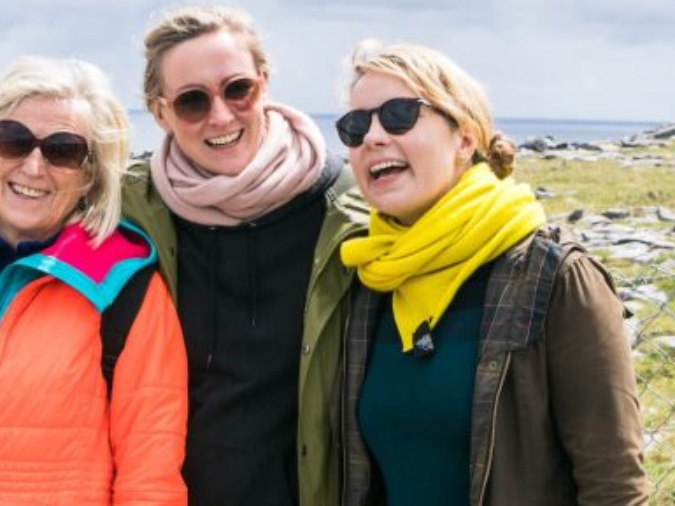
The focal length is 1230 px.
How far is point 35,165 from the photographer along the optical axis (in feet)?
11.7

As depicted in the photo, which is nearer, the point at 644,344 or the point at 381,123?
the point at 381,123

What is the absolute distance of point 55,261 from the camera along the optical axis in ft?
11.5

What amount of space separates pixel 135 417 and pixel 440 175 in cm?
111

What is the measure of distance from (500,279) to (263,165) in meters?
0.87

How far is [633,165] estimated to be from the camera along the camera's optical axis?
134 ft

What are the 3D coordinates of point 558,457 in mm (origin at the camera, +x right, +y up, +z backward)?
(592, -556, -3426)

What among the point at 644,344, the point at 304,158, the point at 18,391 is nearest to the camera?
the point at 18,391

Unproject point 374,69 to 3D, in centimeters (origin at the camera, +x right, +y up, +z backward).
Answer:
(10, 53, -361)

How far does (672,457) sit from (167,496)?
6.73 meters

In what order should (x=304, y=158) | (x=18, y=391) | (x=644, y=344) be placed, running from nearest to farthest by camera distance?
(x=18, y=391)
(x=304, y=158)
(x=644, y=344)

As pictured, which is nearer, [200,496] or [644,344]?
[200,496]

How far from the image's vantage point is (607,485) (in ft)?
10.9

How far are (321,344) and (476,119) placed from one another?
0.78 meters

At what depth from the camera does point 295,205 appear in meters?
3.97

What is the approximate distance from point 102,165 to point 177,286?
1.46ft

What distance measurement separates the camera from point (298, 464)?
12.2 ft

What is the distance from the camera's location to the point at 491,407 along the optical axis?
3324 millimetres

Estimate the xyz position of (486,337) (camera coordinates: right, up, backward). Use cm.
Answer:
(39, -23, -336)

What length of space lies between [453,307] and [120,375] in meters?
0.96

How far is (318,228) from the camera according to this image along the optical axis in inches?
155

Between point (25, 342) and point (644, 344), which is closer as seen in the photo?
point (25, 342)

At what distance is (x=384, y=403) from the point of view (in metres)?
3.54
